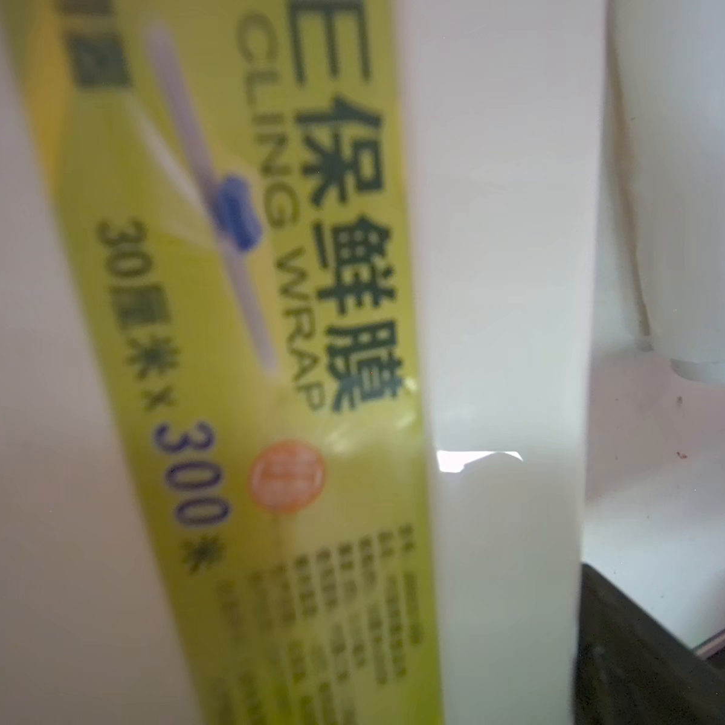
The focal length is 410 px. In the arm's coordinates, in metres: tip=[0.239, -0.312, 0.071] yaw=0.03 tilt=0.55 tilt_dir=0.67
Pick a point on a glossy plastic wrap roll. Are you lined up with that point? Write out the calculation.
Glossy plastic wrap roll: at (705, 56)
Going straight down, the gripper lands at: (286, 483)
Error right in the picture ≈ 0.151 m
Error up in the picture ≈ 0.144 m
Picture right, in the arm's axes = (cos(yaw), sin(yaw)) = (cos(0.03), sin(0.03)) = (1.000, 0.030)
Picture up, in the arm's axes = (-sin(yaw), cos(yaw)) = (-0.030, 1.000)
Move = error right * picture right + error up * picture up = 0.151 * (1.000, 0.030) + 0.144 * (-0.030, 1.000) = (0.147, 0.149) m
Target = tip + move = (0.239, -0.312) + (0.147, 0.149) = (0.386, -0.163) m
Distance to move = sqrt(0.147^2 + 0.149^2) = 0.209 m
Lined up (within 0.02 m)? 0.209 >= 0.02, so no
